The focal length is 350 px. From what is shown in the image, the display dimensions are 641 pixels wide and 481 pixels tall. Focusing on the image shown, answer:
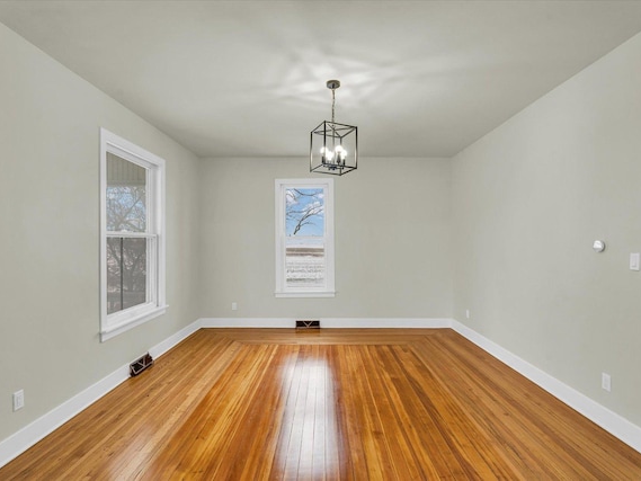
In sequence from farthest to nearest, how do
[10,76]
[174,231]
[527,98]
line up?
[174,231], [527,98], [10,76]

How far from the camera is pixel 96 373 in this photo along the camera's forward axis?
3.03 m

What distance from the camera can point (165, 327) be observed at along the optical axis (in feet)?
14.3

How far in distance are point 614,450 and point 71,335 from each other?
3.95 meters

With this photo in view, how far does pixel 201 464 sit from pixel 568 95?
388 cm

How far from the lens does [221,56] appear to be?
2.52m

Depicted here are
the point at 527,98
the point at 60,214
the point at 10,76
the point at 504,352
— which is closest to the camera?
the point at 10,76

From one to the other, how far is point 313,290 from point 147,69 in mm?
3751

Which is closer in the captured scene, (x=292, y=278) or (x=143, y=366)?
(x=143, y=366)

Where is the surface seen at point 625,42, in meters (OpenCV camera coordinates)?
(2.05, -1.33, 2.32)

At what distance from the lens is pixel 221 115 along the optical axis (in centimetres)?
369

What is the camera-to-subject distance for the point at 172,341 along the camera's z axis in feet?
14.9

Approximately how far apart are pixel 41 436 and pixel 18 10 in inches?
107

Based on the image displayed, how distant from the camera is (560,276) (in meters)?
3.01

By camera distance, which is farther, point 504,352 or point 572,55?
point 504,352

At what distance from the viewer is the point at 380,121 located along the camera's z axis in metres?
3.86

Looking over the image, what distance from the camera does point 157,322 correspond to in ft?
13.6

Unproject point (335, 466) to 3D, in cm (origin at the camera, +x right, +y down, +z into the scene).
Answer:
(9, 137, 210)

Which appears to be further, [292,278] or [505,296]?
[292,278]

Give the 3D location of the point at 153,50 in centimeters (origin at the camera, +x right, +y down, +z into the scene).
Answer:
(-116, -133, 244)

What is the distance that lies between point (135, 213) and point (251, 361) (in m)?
2.11

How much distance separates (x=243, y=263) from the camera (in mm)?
5510

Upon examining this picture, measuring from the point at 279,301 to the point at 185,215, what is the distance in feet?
6.30
